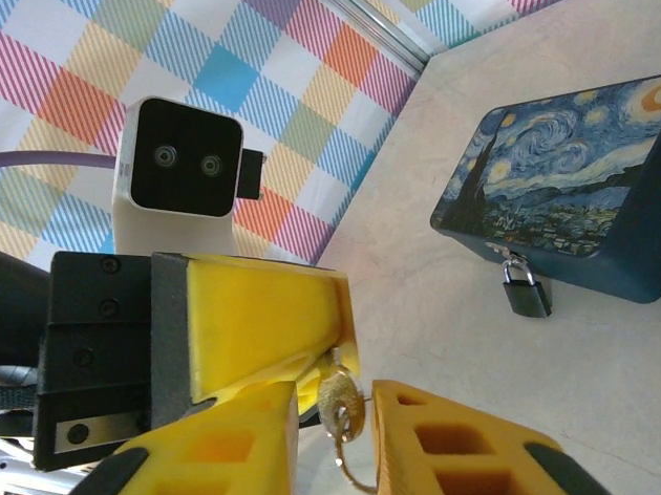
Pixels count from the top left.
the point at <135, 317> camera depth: 14.1cm
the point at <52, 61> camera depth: 63.5cm
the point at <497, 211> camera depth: 32.0cm
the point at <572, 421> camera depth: 27.6cm
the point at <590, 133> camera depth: 27.9cm
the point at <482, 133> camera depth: 38.4cm
